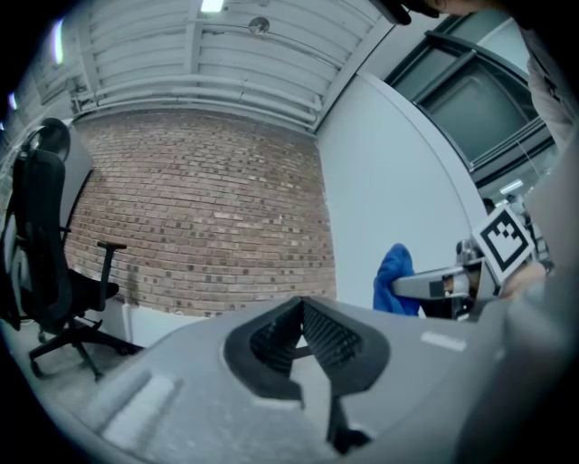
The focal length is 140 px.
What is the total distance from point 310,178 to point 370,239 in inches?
35.00

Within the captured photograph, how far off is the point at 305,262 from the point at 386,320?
41.60 inches

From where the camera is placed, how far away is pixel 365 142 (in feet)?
3.237

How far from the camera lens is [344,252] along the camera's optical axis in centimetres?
112.0

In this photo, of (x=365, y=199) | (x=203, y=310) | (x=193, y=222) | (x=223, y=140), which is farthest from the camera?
(x=223, y=140)

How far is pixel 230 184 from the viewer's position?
1.038m

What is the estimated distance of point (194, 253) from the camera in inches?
31.06

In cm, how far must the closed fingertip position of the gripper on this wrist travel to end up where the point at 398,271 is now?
13.3

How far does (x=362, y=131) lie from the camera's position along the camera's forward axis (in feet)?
3.298

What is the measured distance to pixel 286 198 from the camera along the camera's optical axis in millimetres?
1212

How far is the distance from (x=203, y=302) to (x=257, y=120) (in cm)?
199.1

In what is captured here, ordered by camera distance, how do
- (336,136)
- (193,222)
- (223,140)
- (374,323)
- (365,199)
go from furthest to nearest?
(336,136), (223,140), (365,199), (193,222), (374,323)

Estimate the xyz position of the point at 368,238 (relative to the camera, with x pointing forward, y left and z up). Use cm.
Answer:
(91.6, -53.8, -6.6)

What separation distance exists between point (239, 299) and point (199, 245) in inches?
18.02

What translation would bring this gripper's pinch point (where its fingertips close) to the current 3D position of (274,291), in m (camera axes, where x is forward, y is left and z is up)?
(0.816, 0.152, -0.392)

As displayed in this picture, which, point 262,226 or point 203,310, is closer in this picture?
point 203,310

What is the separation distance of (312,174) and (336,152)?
36.0cm

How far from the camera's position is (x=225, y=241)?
90.0cm

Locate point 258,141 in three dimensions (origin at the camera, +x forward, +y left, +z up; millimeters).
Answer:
(1301, 393, 955)

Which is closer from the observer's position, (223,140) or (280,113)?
(223,140)

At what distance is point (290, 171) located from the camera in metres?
1.339

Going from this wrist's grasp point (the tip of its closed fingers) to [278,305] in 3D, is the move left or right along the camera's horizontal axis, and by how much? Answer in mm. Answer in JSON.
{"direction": "left", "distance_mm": 20}

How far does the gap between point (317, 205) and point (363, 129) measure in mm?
853

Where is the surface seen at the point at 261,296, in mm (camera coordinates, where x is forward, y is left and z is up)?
(879, 227, -469)

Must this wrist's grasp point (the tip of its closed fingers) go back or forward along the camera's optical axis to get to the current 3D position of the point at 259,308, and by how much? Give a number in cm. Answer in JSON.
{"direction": "back", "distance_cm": 2.5}

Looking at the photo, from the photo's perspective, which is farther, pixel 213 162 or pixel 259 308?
pixel 213 162

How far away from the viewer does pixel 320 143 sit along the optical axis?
1637 mm
